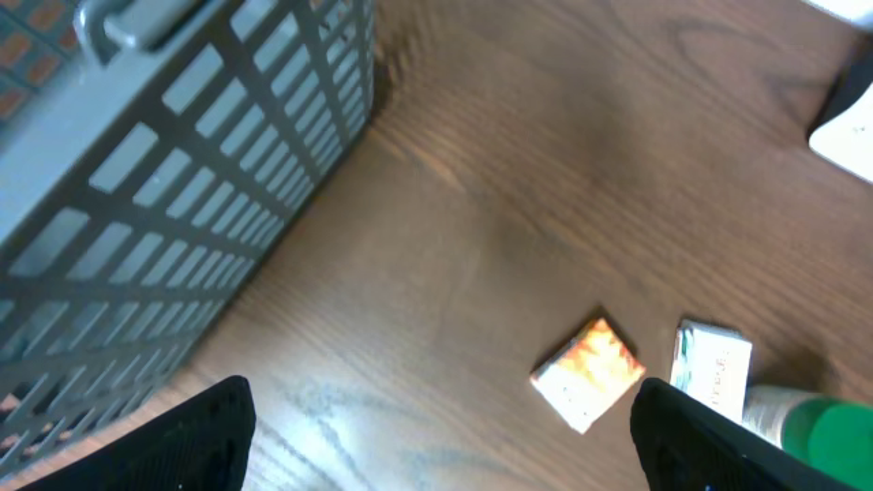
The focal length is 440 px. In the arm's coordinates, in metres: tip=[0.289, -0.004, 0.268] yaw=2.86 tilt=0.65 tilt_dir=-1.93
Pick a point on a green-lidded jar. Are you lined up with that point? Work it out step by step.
Green-lidded jar: pixel (816, 424)
Spot straight below the gripper: (419, 349)
Error right in the image ≈ 0.264 m
Error up in the image ≈ -0.045 m
Image right, in the arm's axes = (cos(yaw), sin(yaw)) = (cos(2.86), sin(2.86)) = (-0.961, 0.278)
Image up, in the arm's axes = (-sin(yaw), cos(yaw)) = (-0.278, -0.961)
Move = error right × image right + error up × image up = 0.264 × (-0.961, 0.278) + (-0.045) × (-0.278, -0.961) = (-0.241, 0.117) m
New position = tip + move = (0.289, -0.004) + (-0.241, 0.117) = (0.048, 0.113) m
Distance to move = √((-0.241)² + 0.117²) = 0.268 m
Lined up (within 0.02 m)? 0.268 ≥ 0.02, so no
